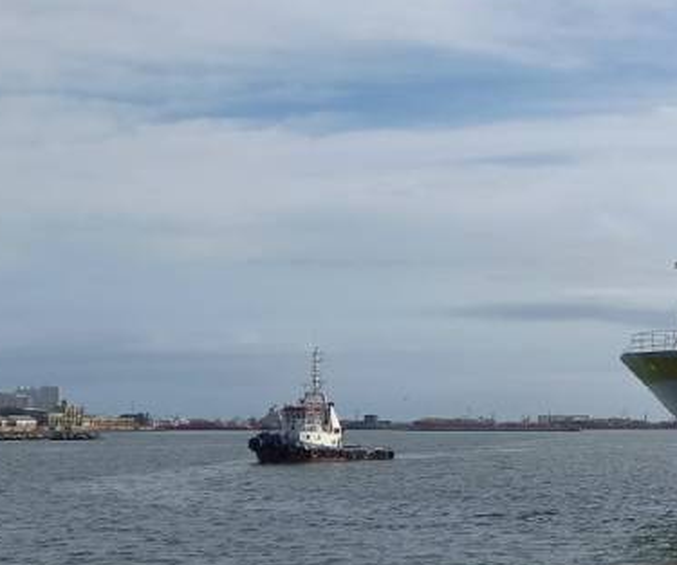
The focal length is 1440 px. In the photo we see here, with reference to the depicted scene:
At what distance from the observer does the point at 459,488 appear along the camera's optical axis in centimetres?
7102

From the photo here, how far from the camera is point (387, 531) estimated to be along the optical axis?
44.5m

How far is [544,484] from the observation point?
72.8 metres

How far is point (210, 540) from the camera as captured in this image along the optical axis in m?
42.3

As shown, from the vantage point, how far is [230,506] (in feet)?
196

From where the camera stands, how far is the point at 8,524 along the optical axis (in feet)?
162

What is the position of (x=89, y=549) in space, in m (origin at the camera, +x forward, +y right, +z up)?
(39.55, -6.75, -7.29)

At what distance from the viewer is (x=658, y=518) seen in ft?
157

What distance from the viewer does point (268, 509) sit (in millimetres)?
57323

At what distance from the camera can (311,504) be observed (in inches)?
2370
